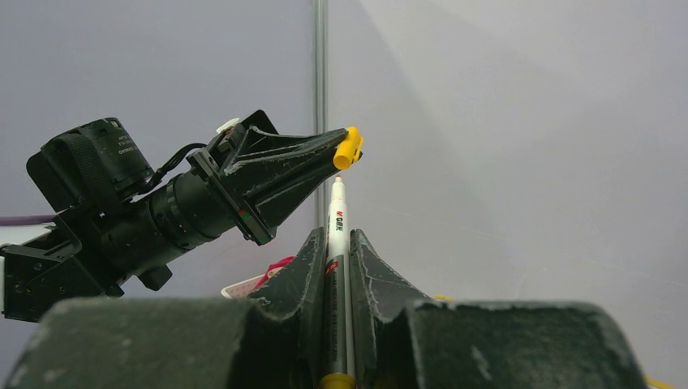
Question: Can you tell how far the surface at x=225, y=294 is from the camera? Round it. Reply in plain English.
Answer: Maybe 79 cm.

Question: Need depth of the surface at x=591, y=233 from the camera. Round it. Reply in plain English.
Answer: About 60 cm from the camera.

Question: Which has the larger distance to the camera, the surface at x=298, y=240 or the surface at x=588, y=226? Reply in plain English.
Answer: The surface at x=298, y=240 is further.

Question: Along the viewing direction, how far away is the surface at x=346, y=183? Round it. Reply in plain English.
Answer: The depth is 99 cm.

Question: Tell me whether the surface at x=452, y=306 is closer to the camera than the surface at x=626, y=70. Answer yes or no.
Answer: yes

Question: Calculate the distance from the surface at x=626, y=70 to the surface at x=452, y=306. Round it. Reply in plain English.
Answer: roughly 69 cm

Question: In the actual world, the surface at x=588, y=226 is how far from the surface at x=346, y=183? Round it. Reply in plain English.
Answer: ~57 cm

